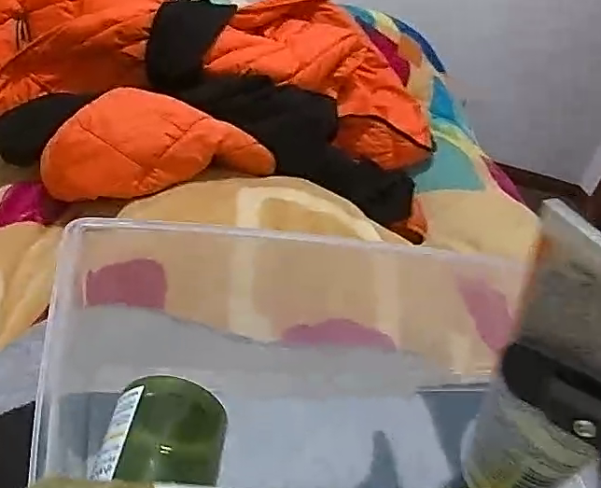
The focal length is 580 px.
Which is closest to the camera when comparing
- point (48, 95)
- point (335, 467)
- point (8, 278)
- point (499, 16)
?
point (335, 467)

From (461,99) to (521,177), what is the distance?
53.7cm

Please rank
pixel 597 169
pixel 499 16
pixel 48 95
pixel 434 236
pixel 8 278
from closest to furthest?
pixel 8 278 → pixel 48 95 → pixel 434 236 → pixel 499 16 → pixel 597 169

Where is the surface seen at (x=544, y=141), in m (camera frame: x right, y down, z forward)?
(1.046, -0.483, 2.318)

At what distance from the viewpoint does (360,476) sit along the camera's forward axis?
21.8 cm

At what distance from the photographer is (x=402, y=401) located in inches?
10.17

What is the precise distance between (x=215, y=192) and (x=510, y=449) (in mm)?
363

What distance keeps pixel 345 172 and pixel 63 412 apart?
0.509m

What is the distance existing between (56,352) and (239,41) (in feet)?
1.915

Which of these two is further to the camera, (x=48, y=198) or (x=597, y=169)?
(x=597, y=169)

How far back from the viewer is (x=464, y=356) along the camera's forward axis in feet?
0.888

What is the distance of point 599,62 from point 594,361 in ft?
7.881

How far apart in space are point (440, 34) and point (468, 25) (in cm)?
11.7

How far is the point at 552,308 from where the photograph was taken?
154 mm

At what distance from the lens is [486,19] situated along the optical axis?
1881 mm

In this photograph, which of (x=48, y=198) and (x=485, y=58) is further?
(x=485, y=58)

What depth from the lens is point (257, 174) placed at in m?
0.541

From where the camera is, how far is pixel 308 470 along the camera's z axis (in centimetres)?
21.4

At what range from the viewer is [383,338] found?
0.251 metres

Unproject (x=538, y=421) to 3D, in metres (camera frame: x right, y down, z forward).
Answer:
(0.069, 0.048, 0.149)

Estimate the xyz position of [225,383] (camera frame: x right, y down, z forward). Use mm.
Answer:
(-32, 59, 238)

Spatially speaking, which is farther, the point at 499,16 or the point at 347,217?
the point at 499,16

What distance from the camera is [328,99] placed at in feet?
1.998
